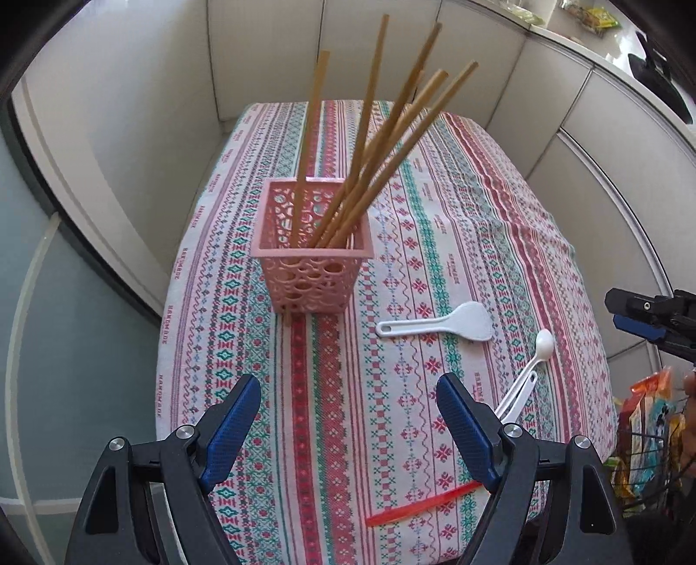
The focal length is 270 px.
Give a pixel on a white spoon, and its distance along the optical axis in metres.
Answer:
[543, 343], 0.260 metres

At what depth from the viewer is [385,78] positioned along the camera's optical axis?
0.760m

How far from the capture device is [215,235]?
10.92 inches

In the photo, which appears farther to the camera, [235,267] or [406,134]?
[406,134]

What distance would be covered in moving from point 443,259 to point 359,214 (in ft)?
0.545

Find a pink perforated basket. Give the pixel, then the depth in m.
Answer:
(312, 257), 0.163 m

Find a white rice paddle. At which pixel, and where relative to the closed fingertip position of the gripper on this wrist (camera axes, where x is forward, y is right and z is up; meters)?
(439, 327), offset (0.132, 0.092, 0.012)

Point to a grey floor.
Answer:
[86, 348]

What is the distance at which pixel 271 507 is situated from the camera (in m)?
0.170

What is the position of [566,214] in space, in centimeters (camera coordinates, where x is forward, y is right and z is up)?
(66.2, 75.4, 31.4)

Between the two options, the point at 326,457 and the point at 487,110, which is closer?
the point at 326,457

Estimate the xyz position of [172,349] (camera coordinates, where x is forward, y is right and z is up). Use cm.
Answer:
(21.5, -17.1, -4.3)

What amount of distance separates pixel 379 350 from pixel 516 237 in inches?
11.46

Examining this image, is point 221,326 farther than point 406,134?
No

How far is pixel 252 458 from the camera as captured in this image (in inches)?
7.40

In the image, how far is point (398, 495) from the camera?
18.9 centimetres

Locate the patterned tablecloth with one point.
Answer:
(478, 226)

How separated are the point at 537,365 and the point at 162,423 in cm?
40.7

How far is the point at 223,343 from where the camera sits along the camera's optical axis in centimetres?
22.8

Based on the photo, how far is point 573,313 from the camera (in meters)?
0.305

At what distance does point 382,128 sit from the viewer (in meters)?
0.139

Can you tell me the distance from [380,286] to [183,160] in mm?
753
